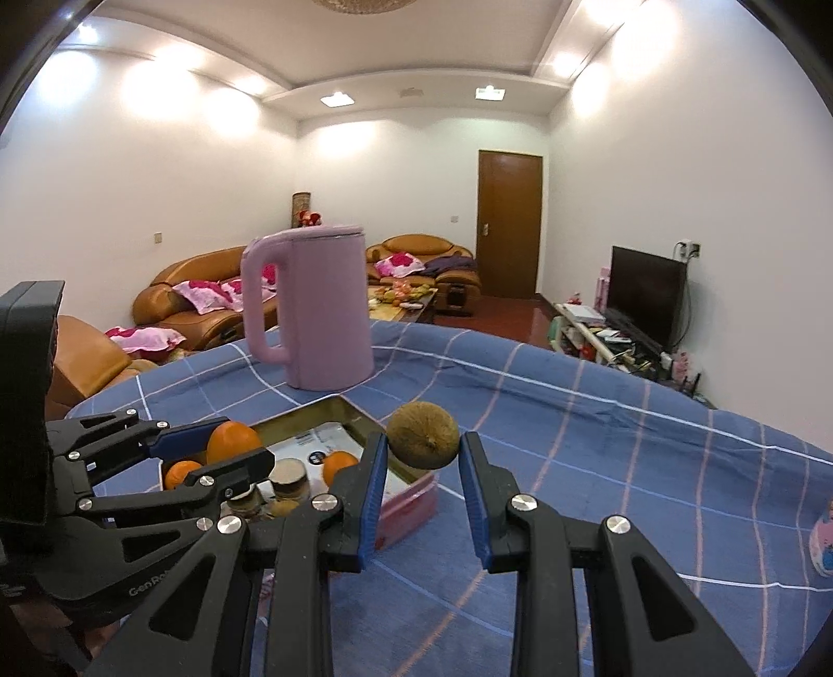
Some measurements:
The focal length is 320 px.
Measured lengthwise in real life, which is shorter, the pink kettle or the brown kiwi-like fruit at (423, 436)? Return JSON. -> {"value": "brown kiwi-like fruit"}
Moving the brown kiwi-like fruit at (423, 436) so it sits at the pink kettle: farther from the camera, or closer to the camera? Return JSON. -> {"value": "farther"}
